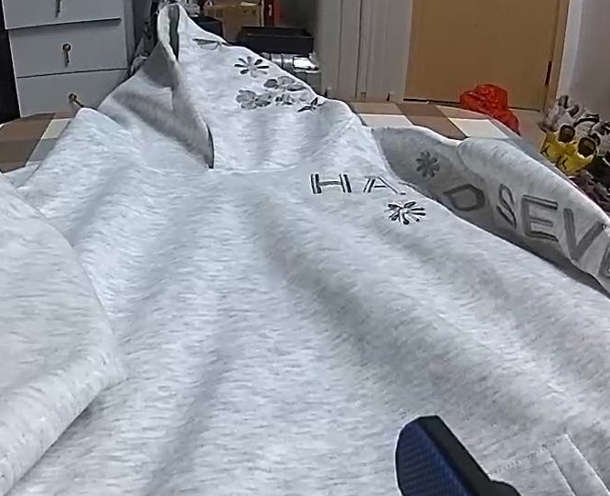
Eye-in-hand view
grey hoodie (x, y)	230,333
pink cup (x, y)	no pink cup in this image
